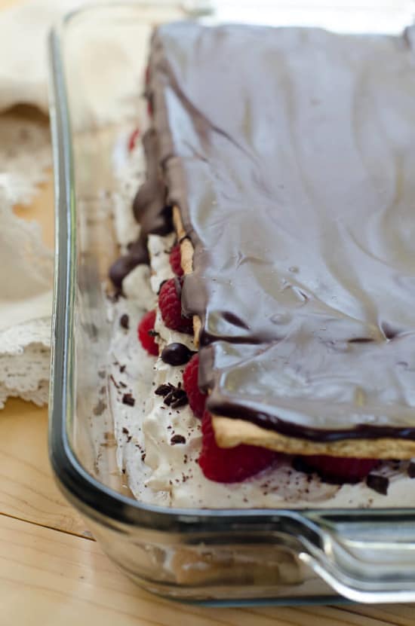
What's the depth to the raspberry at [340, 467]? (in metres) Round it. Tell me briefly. 0.35 m or so.
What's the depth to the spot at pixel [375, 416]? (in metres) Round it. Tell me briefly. 0.34 m or so.
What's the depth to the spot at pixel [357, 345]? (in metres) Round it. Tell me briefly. 0.36 m or so.
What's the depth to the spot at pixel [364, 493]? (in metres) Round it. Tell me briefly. 0.36 m or so.
